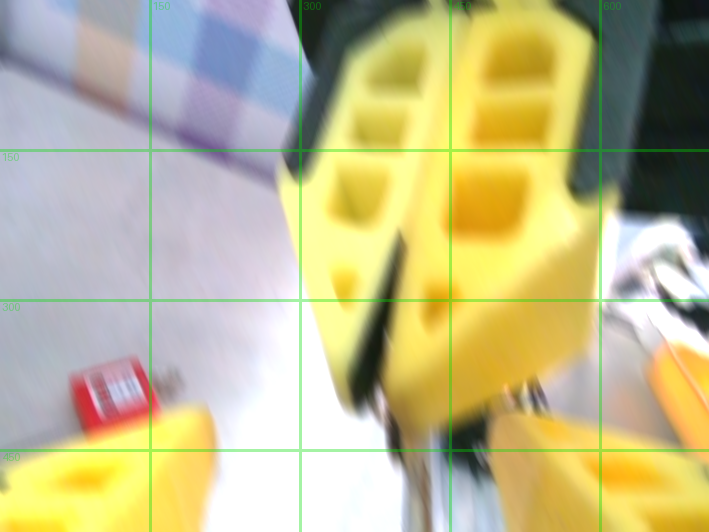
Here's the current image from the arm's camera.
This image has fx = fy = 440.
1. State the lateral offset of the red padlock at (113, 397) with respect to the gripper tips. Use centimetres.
Left: 15.9 cm.
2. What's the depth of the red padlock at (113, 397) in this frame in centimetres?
29.2 cm.
